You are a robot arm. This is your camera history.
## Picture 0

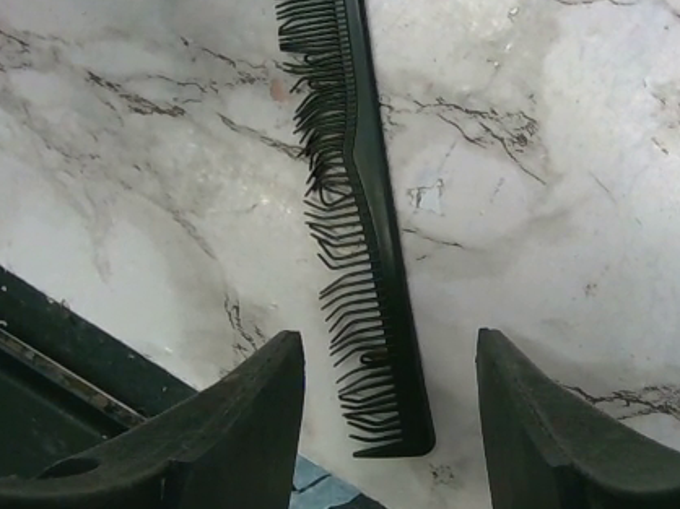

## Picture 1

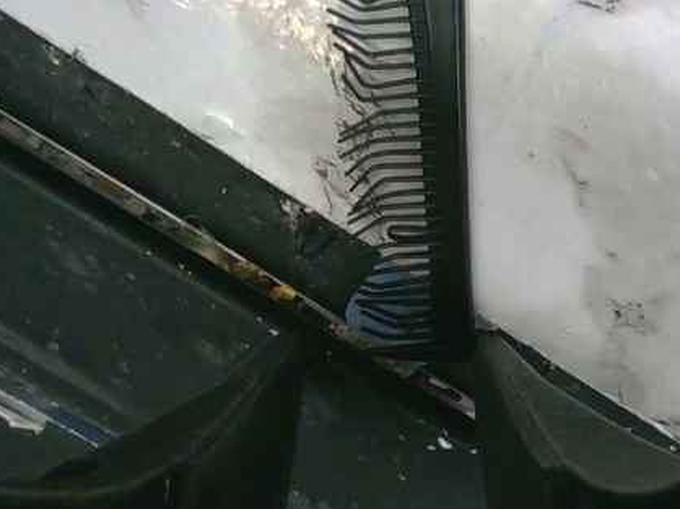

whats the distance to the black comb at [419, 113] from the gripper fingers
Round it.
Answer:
approximately 2 inches
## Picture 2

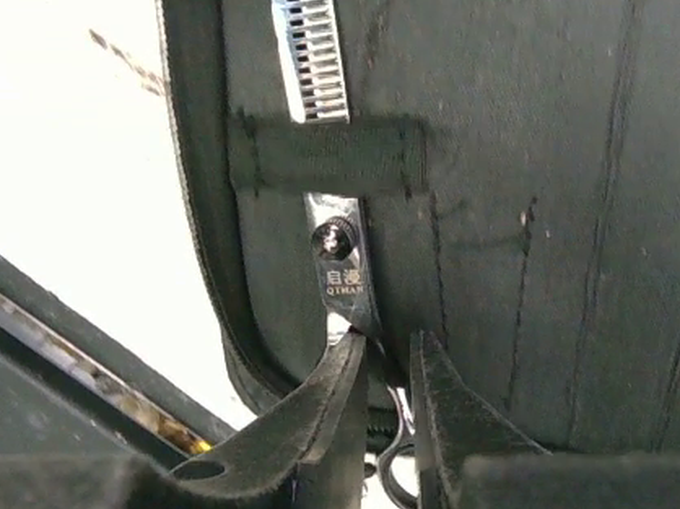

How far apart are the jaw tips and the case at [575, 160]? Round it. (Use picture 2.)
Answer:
approximately 2 inches
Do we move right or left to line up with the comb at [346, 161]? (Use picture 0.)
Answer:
left
